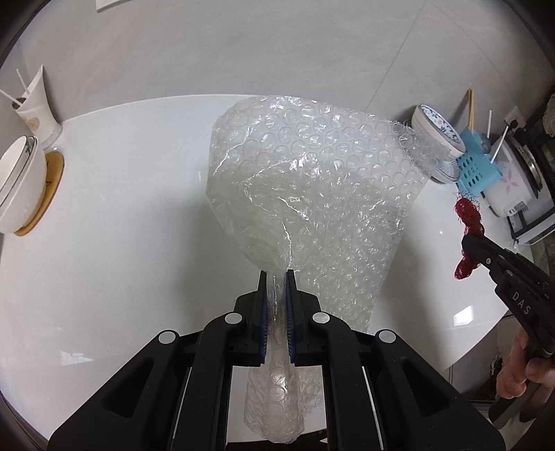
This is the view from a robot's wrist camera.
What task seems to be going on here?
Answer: Handling bubble wrap
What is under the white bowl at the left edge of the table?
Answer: A round brown mat
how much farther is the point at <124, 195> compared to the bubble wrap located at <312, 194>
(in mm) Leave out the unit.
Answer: 89
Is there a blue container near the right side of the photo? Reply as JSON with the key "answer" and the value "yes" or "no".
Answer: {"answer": "yes"}
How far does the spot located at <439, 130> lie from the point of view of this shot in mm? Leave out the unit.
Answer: 302
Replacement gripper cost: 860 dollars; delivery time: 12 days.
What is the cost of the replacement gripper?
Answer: 860 dollars
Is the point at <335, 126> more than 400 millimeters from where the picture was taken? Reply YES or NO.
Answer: NO
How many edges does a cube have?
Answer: 12 edges
